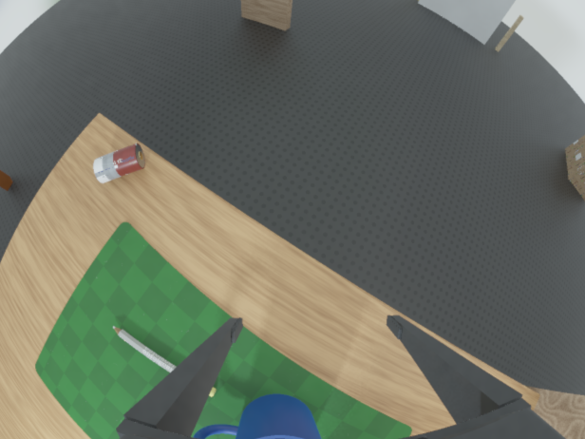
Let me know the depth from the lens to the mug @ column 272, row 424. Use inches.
approximately 6 in

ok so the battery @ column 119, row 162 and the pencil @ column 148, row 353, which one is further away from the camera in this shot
the battery

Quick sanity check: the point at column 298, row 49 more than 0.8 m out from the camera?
yes

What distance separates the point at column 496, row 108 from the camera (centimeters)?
approximately 129 cm

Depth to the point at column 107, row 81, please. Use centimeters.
approximately 110 cm

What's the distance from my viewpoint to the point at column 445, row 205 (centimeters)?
approximately 101 cm

